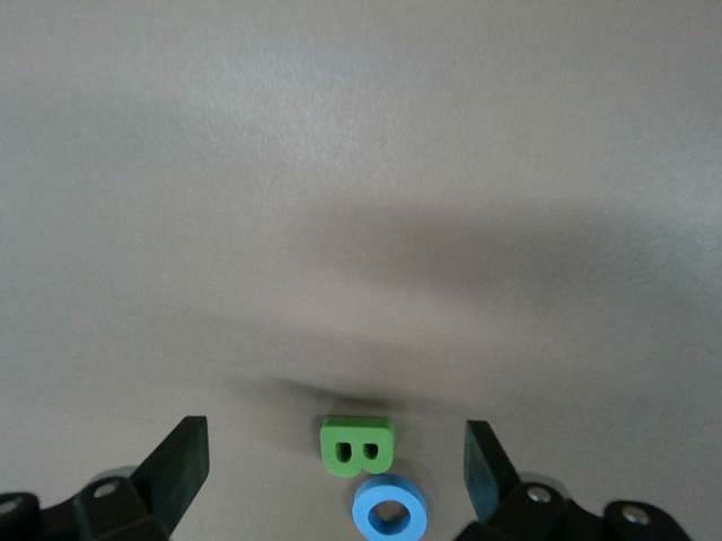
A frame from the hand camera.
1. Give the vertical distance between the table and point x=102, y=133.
0.0 cm
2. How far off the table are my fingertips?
2.7 cm
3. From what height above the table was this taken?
17.2 cm
